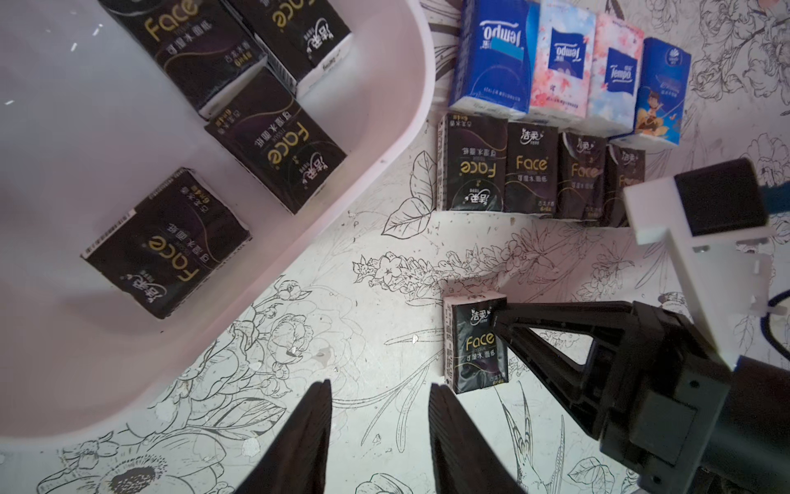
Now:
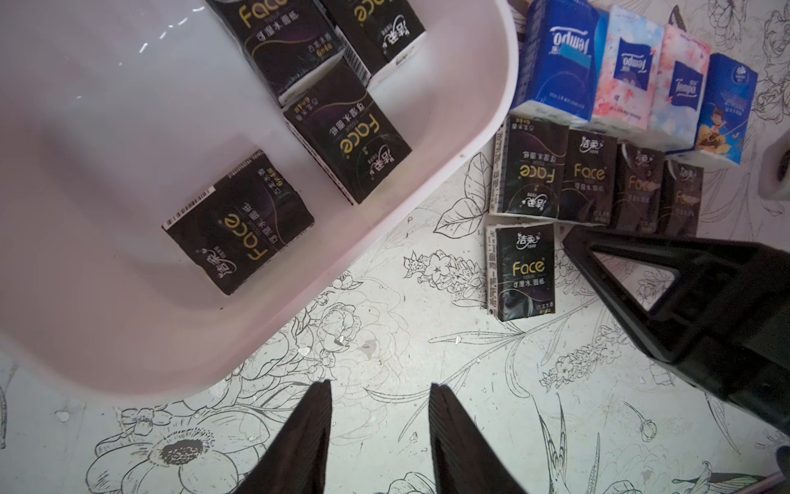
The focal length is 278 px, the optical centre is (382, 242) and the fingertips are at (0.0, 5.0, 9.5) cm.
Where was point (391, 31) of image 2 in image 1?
[314, 35]
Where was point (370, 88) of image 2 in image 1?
[301, 94]
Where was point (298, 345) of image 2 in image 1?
[249, 360]
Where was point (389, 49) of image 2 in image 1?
[314, 54]
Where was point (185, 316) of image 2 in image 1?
[120, 344]
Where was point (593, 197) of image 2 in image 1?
[537, 188]
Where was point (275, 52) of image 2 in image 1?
[189, 65]
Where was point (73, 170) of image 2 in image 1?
out of view
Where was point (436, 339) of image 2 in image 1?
[392, 341]
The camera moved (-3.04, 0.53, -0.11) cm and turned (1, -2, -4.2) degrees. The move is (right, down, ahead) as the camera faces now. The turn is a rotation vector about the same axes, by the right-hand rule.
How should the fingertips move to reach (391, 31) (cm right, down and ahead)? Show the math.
Match in image 1: (314, 35)
Lens distortion: small
With the camera's turn undone = (314, 35) rotated by (-1, 2, 4.2) degrees = (340, 40)
Disparity in x = 340 − 391 = -51 px
Pixels from centre = 340 − 382 = -42 px
Depth = (focal length × move right − pixels from centre × move ahead) ÷ disparity = (278 × (-3.04) − (-42) × (-0.11)) ÷ (-51) = (-845.12 − 4.62) ÷ (-51) = -849.74 ÷ (-51) = 16.7 cm
Right of the camera ≈ 0.6 cm
Down from the camera ≈ -11.9 cm
Offset = (right, down, depth) − fingertips = (0.6, -11.9, 16.7) − (0.0, 5.0, 9.5) = (0.6, -16.9, 7.2) cm
Between the fingers? no
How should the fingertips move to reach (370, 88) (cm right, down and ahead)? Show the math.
Match in image 1: (301, 94)
Lens distortion: small
With the camera's turn undone = (301, 94) rotated by (-1, 2, 4.2) degrees = (323, 96)
Disparity in x = 323 − 370 = -47 px
Pixels from centre = 323 − 382 = -59 px
Depth = (focal length × move right − pixels from centre × move ahead) ÷ disparity = (278 × (-3.04) − (-59) × (-0.11)) ÷ (-47) = (-845.12 − 6.49) ÷ (-47) = -851.61 ÷ (-47) = 18.1 cm
Right of the camera ≈ -0.7 cm
Down from the camera ≈ -9.4 cm
Offset = (right, down, depth) − fingertips = (-0.7, -9.4, 18.1) − (0.0, 5.0, 9.5) = (-0.7, -14.4, 8.6) cm
Between the fingers? no
